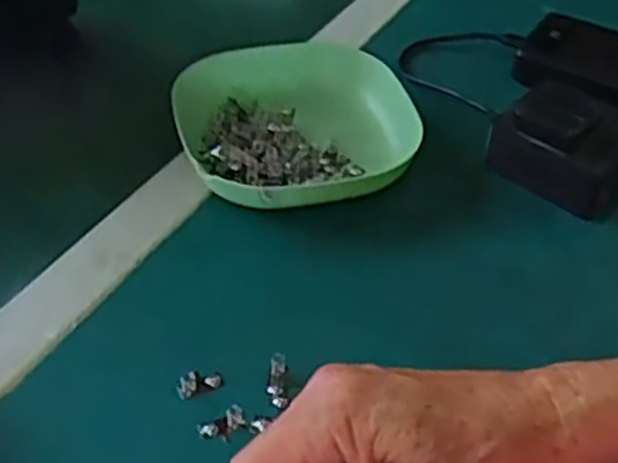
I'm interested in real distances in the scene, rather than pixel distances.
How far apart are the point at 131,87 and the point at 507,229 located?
26.8cm

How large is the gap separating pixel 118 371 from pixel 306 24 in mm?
431

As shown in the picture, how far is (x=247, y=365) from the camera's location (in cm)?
39.8

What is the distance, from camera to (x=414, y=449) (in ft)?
0.835

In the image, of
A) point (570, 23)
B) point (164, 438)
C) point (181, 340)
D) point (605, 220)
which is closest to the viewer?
point (164, 438)

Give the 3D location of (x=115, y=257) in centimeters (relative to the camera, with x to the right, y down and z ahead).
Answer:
(-10.3, 1.4, 44.9)

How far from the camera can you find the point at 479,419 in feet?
0.852

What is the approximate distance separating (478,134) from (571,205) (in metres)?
0.072

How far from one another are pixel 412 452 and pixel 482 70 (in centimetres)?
40.2

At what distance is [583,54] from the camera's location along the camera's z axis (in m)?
0.565

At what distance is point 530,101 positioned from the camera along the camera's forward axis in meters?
0.485

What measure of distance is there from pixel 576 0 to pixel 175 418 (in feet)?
1.661

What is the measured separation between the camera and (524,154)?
1.601 ft

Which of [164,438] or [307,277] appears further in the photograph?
[307,277]

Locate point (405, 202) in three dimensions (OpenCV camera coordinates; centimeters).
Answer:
(5.7, -1.7, 48.7)

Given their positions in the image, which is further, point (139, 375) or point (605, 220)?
point (605, 220)

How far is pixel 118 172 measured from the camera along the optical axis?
55.6 centimetres

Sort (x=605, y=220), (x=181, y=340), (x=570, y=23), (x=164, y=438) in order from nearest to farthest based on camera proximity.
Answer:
1. (x=164, y=438)
2. (x=181, y=340)
3. (x=605, y=220)
4. (x=570, y=23)

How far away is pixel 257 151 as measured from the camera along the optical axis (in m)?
0.495

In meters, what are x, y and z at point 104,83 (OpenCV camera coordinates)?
(-0.134, -0.097, 0.548)

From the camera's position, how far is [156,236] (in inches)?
18.23

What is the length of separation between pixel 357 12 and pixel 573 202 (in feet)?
0.829

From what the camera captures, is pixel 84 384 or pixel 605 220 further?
pixel 605 220
